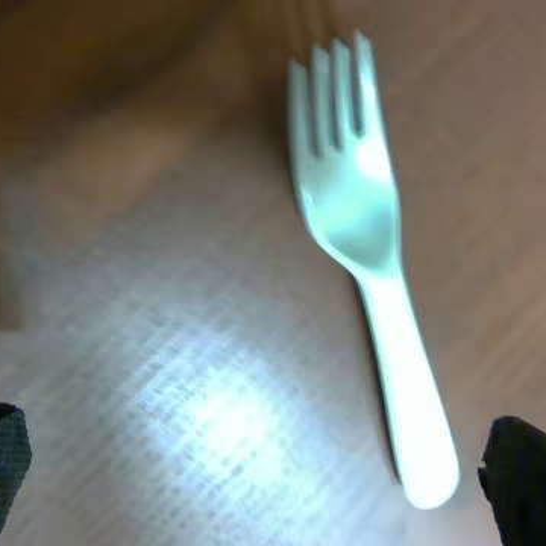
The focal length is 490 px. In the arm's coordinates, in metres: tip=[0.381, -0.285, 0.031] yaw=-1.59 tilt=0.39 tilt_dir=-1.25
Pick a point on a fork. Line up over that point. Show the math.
Fork: pixel (338, 146)
Where the gripper would land: (195, 358)
Error right in the picture ≈ 0.033 m
Error up in the picture ≈ 0.055 m
Picture right, in the arm's axes = (cos(yaw), sin(yaw)) = (cos(-1.59), sin(-1.59)) = (-0.019, -1.000)
Picture up, in the arm's axes = (-sin(yaw), cos(yaw)) = (1.000, -0.019)
Move = error right × picture right + error up × picture up = 0.033 × (-0.019, -1.000) + 0.055 × (1.000, -0.019) = (0.054, -0.034) m
Target = tip + move = (0.381, -0.285) + (0.054, -0.034) = (0.435, -0.319) m
Distance to move = √(0.054² + (-0.034)²) = 0.064 m
Lined up before the move (within 0.02 m)? 0.064 ≥ 0.02, so no
